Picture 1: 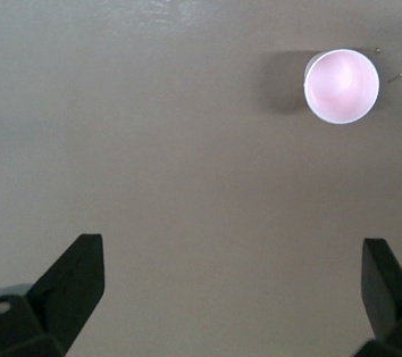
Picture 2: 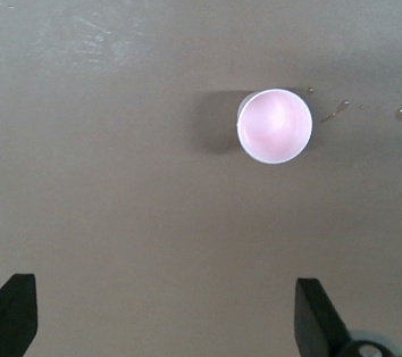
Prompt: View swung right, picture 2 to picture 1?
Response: no

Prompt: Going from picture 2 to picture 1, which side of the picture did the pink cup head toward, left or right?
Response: right

